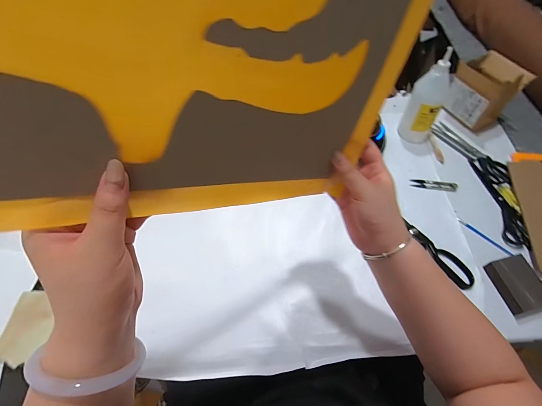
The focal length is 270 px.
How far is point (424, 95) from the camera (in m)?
0.59
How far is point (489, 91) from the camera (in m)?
0.64
